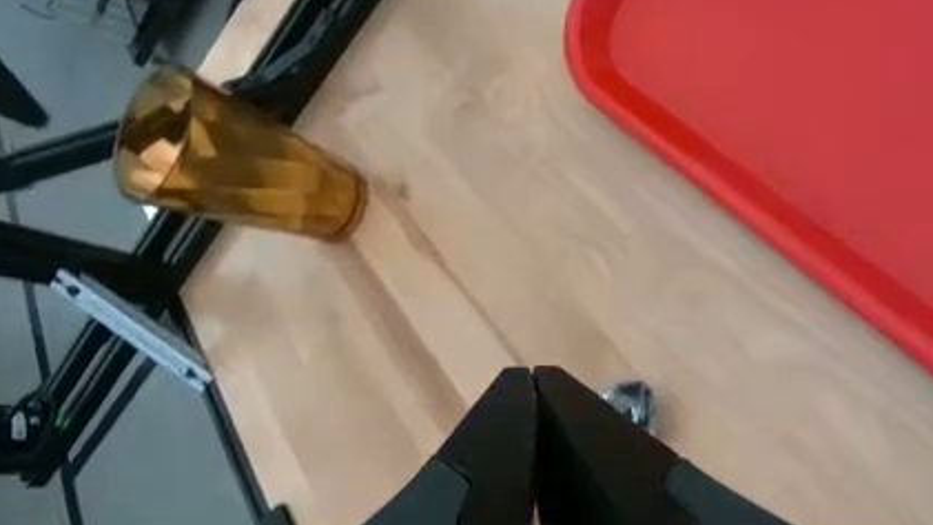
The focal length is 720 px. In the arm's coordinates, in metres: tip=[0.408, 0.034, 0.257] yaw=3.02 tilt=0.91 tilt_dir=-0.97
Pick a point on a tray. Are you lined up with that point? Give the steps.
Tray: pixel (898, 91)
Going straight down, the gripper lands at: (881, 446)
Error right in the image ≈ 0.029 m
Error up in the image ≈ 0.157 m
Image right, in the arm's axes = (cos(yaw), sin(yaw)) = (cos(3.02), sin(3.02)) = (-0.993, 0.121)
Image up, in the arm's axes = (-sin(yaw), cos(yaw)) = (-0.121, -0.993)
Move = error right * image right + error up * image up = 0.029 * (-0.993, 0.121) + 0.157 * (-0.121, -0.993) = (-0.048, -0.152) m
Goal = tip + move = (0.408, 0.034) + (-0.048, -0.152) = (0.360, -0.118) m
Distance to move = sqrt((-0.048)^2 + (-0.152)^2) = 0.159 m
Lined up (within 0.02 m)? 0.159 >= 0.02, so no
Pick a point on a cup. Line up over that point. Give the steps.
Cup: pixel (238, 167)
Going straight down, the gripper lands at: (881, 446)
Error right in the image ≈ -0.310 m
Error up in the image ≈ 0.175 m
Image right, in the arm's axes = (cos(yaw), sin(yaw)) = (cos(3.02), sin(3.02)) = (-0.993, 0.121)
Image up, in the arm's axes = (-sin(yaw), cos(yaw)) = (-0.121, -0.993)
Move = error right * image right + error up * image up = -0.310 * (-0.993, 0.121) + 0.175 * (-0.121, -0.993) = (0.287, -0.211) m
Goal = tip + move = (0.408, 0.034) + (0.287, -0.211) = (0.695, -0.177) m
Distance to move = sqrt(0.287^2 + (-0.211)^2) = 0.356 m
Lined up already (within 0.02 m)? 0.356 >= 0.02, so no
